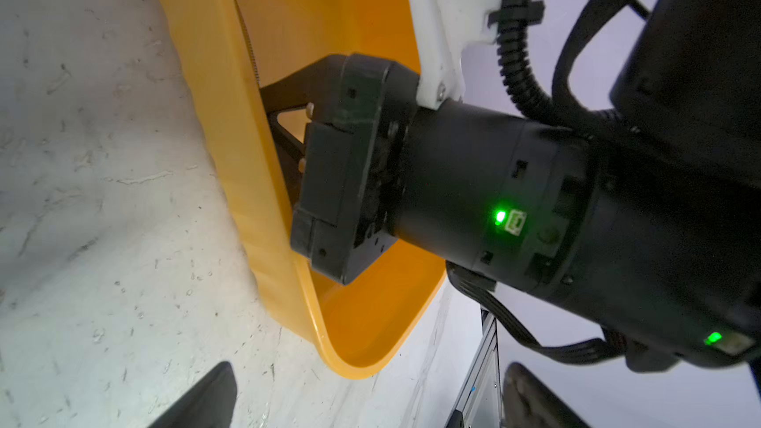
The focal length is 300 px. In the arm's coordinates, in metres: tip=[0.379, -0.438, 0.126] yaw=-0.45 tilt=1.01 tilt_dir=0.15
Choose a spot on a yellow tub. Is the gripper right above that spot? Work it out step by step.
Yellow tub: pixel (320, 3)
Spot straight below the gripper: (211, 319)
Offset right in the picture ≈ 0.064 m
Offset up in the picture ≈ 0.187 m
Picture right, in the arm's axes = (cos(yaw), sin(yaw)) = (cos(-0.45), sin(-0.45)) = (0.900, -0.435)
Picture up, in the arm's axes = (-sin(yaw), cos(yaw)) = (0.435, 0.900)
Move = offset right · picture right + offset up · picture up = 0.064 · (0.900, -0.435) + 0.187 · (0.435, 0.900) = (0.139, 0.140) m
Goal = tip + move = (0.379, -0.438) + (0.139, 0.140) = (0.518, -0.298) m
Distance to move = √(0.139² + 0.140²) = 0.197 m
Lined up (within 0.02 m)? 0.197 ≥ 0.02, so no
